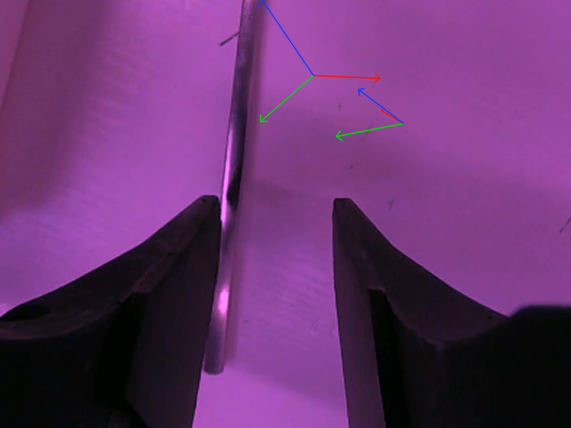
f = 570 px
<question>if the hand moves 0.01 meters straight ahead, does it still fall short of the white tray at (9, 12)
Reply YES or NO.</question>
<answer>YES.</answer>
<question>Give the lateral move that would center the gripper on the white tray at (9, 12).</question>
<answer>Left 0.06 meters.</answer>
